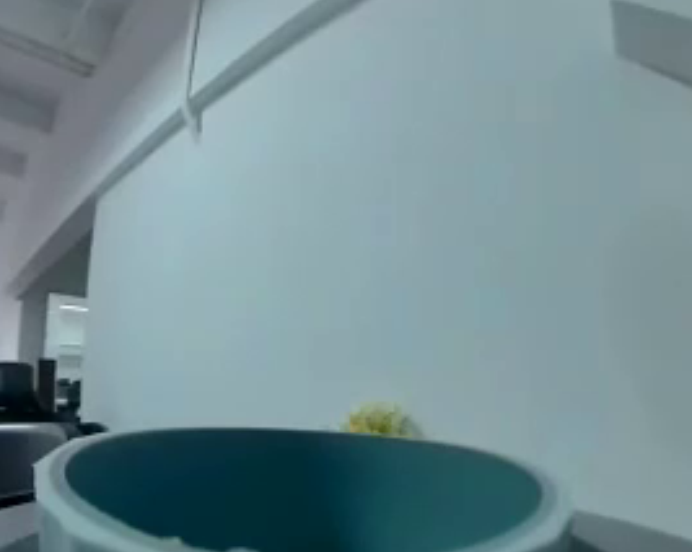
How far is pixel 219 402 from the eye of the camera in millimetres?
1000

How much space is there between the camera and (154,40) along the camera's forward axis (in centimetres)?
170.7

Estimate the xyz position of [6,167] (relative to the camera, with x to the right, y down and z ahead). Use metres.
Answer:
(-4.184, -1.413, 3.770)

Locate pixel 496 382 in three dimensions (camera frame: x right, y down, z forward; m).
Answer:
(0.247, 0.172, 0.611)

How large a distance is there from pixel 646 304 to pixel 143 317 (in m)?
1.459

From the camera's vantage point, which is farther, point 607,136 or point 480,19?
point 480,19

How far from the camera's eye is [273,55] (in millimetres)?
1140

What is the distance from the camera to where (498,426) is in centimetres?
59.3

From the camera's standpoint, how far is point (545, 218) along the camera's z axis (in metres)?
0.613

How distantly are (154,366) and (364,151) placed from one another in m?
0.997

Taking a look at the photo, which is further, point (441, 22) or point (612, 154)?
point (441, 22)

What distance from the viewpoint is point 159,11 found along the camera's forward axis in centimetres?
175.8

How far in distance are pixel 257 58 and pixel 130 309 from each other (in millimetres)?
1053

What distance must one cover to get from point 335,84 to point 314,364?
2.292 ft

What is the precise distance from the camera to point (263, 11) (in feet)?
3.706

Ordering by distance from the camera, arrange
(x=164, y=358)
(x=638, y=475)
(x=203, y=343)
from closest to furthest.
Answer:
(x=638, y=475) < (x=203, y=343) < (x=164, y=358)

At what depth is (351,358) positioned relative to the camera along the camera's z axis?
0.782m

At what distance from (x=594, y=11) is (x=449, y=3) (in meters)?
0.324

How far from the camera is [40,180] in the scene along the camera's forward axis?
118.27 inches

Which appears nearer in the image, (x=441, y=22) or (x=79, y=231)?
(x=441, y=22)

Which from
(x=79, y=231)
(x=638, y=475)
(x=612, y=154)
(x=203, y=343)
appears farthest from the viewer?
(x=79, y=231)

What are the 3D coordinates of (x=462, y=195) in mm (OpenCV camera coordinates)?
(216, -148, 707)

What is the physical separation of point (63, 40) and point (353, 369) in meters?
3.015
